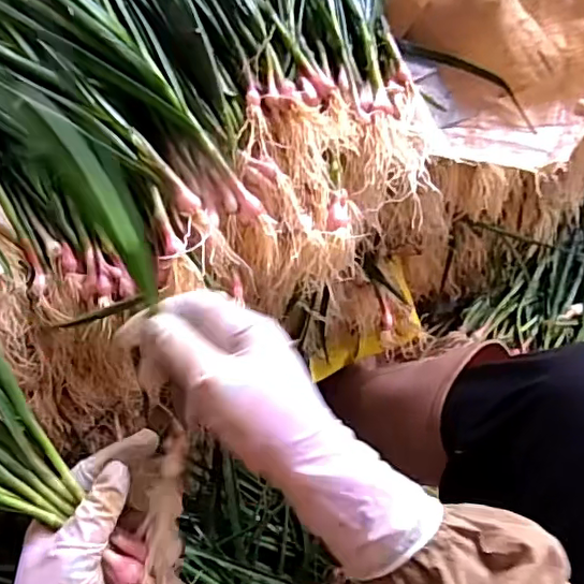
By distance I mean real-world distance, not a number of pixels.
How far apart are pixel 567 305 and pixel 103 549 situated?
0.76m

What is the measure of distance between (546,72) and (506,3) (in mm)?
73

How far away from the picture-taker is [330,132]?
0.51m

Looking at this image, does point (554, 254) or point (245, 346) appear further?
point (554, 254)

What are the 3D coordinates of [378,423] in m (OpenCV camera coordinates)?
(0.091, 0.148, 0.688)

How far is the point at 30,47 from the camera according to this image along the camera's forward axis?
486mm

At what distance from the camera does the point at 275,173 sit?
1.555 ft

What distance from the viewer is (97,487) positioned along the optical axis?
1.129ft

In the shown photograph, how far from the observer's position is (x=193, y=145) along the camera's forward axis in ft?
1.60

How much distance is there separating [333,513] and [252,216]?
238mm

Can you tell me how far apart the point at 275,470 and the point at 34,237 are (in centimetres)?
29.7

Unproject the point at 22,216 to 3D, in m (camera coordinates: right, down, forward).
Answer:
(-0.230, -0.064, 0.480)

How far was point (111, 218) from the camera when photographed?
13.72 inches

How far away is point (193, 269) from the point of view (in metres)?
0.43

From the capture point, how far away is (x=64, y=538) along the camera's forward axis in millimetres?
327

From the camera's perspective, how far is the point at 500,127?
1.902 ft

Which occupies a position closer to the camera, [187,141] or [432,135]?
[187,141]

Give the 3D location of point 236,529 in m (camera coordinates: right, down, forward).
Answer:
(-0.063, 0.253, 0.631)

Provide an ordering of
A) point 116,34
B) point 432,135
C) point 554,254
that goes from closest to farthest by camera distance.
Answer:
point 116,34 → point 432,135 → point 554,254

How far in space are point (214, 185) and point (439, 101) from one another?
0.24 m

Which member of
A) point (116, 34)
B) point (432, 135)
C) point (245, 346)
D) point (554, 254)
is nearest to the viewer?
point (245, 346)

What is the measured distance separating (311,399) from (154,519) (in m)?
0.12

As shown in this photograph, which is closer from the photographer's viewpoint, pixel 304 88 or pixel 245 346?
pixel 245 346
